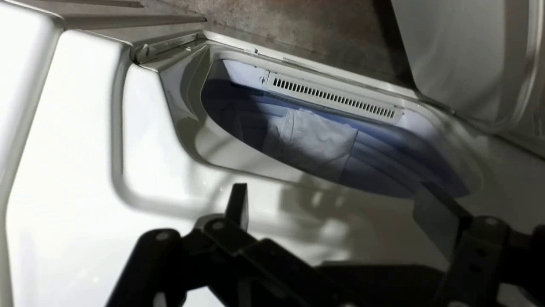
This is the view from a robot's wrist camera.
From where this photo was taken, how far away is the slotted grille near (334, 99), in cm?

69.4

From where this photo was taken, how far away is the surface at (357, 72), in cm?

112.5

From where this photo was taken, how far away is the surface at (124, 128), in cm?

28.7

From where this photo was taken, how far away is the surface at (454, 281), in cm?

7.8

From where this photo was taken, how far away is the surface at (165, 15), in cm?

65.0

